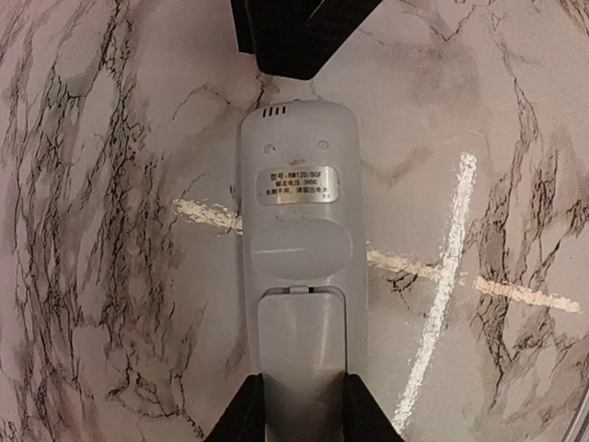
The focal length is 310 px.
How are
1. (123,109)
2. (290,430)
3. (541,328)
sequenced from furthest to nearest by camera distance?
(123,109)
(541,328)
(290,430)

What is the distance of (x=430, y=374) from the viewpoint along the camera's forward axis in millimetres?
114

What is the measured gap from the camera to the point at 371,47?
4.87 inches

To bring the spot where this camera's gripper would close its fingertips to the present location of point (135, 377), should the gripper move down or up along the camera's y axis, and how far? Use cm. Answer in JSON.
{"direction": "down", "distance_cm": 2.0}

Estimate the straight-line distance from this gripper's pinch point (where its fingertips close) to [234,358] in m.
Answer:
0.041

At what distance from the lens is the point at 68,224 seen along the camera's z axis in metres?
0.134

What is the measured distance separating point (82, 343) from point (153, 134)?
4.53 inches

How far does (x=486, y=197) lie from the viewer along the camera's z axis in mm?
116

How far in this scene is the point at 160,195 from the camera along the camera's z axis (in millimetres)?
129

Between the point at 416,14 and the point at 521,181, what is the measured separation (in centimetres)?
9.5

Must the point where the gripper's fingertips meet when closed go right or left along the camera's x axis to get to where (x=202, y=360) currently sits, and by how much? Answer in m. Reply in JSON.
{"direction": "left", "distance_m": 0.044}

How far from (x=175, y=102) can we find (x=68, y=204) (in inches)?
3.15

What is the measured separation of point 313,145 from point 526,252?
10.4 cm

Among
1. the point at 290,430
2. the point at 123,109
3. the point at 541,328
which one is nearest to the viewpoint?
the point at 290,430

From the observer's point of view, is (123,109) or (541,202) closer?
(541,202)

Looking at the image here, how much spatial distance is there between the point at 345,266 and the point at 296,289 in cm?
1.8

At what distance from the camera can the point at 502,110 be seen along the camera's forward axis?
11.7cm

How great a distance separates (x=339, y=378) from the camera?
0.091 m

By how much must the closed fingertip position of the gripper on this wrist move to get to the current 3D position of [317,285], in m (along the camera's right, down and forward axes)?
(0.005, -0.034, 0.006)

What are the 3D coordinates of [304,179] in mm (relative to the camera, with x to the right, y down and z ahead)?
(1, -16, 100)

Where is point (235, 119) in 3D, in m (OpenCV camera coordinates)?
(-0.028, -0.047, 0.127)

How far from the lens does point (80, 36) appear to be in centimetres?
14.2

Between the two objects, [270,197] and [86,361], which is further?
[86,361]

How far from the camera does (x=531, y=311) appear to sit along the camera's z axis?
0.111 m

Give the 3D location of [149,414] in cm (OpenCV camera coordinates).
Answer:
(-7.6, 9.4, 12.5)

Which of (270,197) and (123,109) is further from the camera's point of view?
(123,109)

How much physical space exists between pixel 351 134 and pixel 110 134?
0.389 ft
